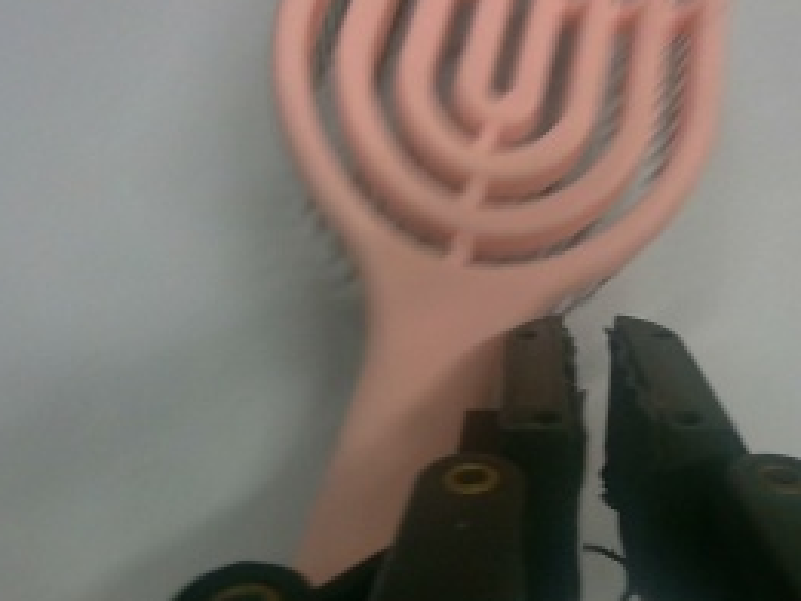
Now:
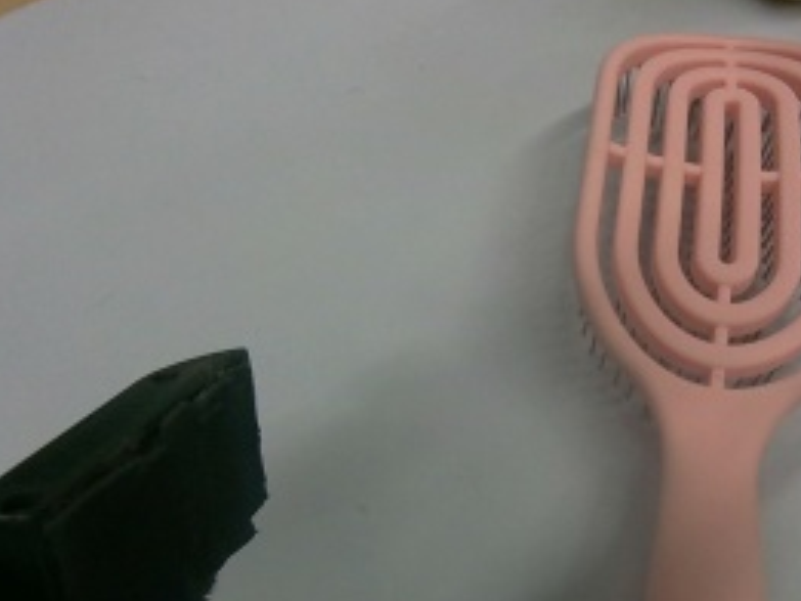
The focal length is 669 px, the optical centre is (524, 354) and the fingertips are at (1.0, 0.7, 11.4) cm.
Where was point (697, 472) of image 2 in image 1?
[408, 370]
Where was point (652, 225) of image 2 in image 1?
[399, 35]
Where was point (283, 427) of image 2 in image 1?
out of view
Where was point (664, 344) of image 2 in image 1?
[395, 196]
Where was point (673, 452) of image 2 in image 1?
[380, 341]
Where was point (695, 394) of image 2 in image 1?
[424, 266]
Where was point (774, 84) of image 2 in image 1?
out of view
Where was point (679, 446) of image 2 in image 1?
[390, 334]
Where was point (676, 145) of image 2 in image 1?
out of view
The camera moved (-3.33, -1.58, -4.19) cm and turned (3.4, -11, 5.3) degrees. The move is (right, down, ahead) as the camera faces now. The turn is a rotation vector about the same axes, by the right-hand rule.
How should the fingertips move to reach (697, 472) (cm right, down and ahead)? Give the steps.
Same point in image 1: (408, 370)
Lens distortion: small
Without the rotation = (408, 370) rotated by (-3.4, 11, -5.3) degrees = (541, 414)
Parallax in x = 541 - 697 = -156 px
Pixels from centre = 541 - 524 = 17 px
Depth = (focal length · move right - pixels from centre · move ahead) / parallax = (669 · (-3.33) - 17 · (-4.19)) / (-156) = (-2227.77 - (-71.23)) / (-156) = -2156.54 / (-156) = 13.8 cm
Right of the camera = (x - centre x) · depth / focal length = (697 - 524) · 13.8 / 669 = 3.6 cm
Down from the camera = (y - centre y) · depth / focal length = (472 - 354) · 13.8 / 669 = 2.4 cm
From the fingertips = (right, down, depth) - fingertips = (3.6, 2.4, 13.8) - (1.0, 0.7, 11.4) = (2.6, 1.7, 2.4) cm
If I closed now, would that point be between the fingertips? no
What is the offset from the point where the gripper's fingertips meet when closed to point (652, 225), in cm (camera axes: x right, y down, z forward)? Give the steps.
Same point in image 1: (399, 35)
Lens distortion: small
Without the rotation = (399, 35) rotated by (-3.4, 11, -5.3) degrees = (505, 95)
Parallax in x = 505 - 652 = -147 px
Pixels from centre = 505 - 524 = -19 px
Depth = (focal length · move right - pixels from centre · move ahead) / parallax = (669 · (-3.33) - (-19) · (-4.19)) / (-147) = (-2227.77 - 79.61) / (-147) = -2307.38 / (-147) = 15.7 cm
Right of the camera = (x - centre x) · depth / focal length = (652 - 524) · 15.7 / 669 = 3.0 cm
Down from the camera = (y - centre y) · depth / focal length = (225 - 354) · 15.7 / 669 = -3.0 cm
From the fingertips = (right, down, depth) - fingertips = (3.0, -3.0, 15.7) - (1.0, 0.7, 11.4) = (2.0, -3.7, 4.3) cm
If I closed now, would that point be between the fingertips? no
